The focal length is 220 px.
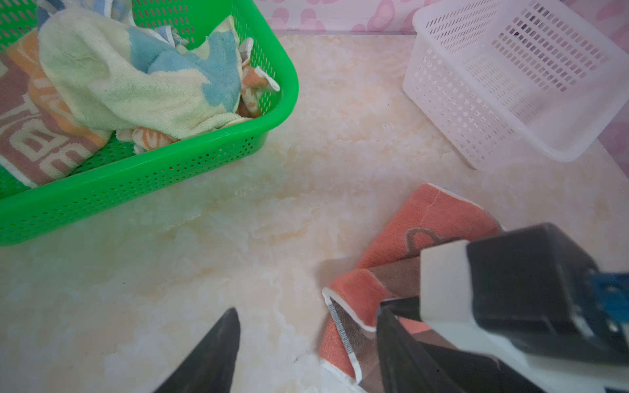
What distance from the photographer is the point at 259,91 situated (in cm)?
25.6

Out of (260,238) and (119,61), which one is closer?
(119,61)

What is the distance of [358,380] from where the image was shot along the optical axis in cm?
22.1

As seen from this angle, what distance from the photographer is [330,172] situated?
0.315 m

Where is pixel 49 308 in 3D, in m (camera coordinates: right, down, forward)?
(-0.245, 0.101, 0.209)

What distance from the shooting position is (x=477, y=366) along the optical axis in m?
0.117

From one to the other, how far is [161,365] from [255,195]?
0.183 meters

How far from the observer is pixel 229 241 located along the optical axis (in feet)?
0.847

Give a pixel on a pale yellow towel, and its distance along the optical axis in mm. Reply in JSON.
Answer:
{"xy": [112, 78], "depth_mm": 179}

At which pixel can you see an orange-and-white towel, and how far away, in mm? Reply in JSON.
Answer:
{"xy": [150, 138], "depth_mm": 218}

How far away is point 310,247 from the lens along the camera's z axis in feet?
0.891

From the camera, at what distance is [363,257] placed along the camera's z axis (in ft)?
0.875

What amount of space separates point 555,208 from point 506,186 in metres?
0.086

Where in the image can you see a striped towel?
(30, 137)

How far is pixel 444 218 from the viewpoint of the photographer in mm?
277

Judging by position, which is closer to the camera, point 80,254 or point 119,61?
point 119,61

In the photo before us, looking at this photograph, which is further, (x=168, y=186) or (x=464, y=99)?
(x=464, y=99)

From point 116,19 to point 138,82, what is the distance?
0.146m

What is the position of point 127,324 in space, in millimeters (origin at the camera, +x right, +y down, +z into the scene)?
(-174, 117, 215)

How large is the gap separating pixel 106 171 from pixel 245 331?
18.4cm
